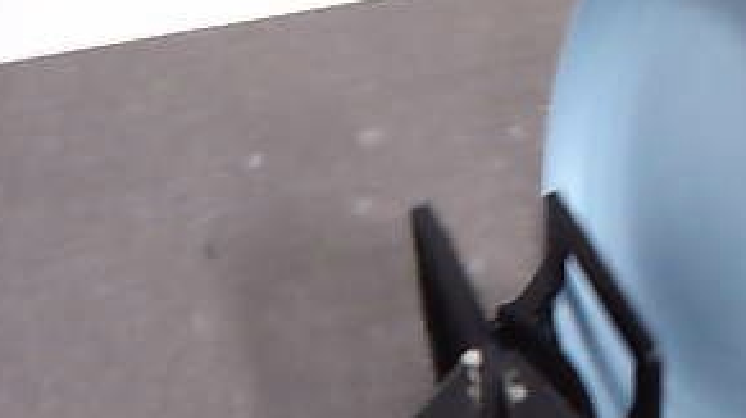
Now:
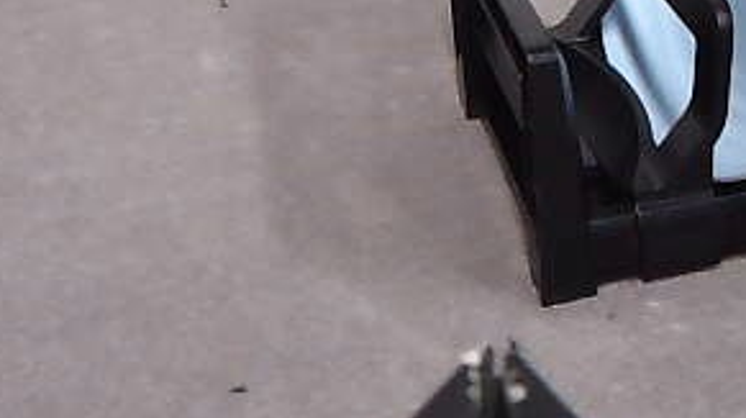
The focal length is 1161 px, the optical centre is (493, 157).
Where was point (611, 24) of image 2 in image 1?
[561, 308]
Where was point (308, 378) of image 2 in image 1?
out of view
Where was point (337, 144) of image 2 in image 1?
[323, 416]
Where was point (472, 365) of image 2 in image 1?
on the gripper
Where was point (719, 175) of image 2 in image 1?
out of view
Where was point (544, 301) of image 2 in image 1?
out of view
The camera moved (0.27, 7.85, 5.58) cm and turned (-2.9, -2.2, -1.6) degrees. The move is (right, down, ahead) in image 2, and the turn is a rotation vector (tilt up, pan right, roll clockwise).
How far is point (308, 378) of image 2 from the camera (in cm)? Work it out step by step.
Match in image 1: out of view, so can't triangulate
Depth: about 30.1 cm
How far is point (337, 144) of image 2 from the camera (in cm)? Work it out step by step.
Match in image 1: (323, 416)
Lens distortion: small
With the camera's turn undone = (323, 416) rotated by (2.9, 2.2, 1.6) degrees = (364, 350)
Parallax in y = 350 - 144 = 206 px
Pixels from centre = 350 - 157 = 193 px
Depth = (focal length * move down - pixels from centre * move ahead) / parallax = (1161 * 7.85 - 193 * 5.58) / 206 = (9113.85 - 1076.94) / 206 = 8036.91 / 206 = 39.0 cm
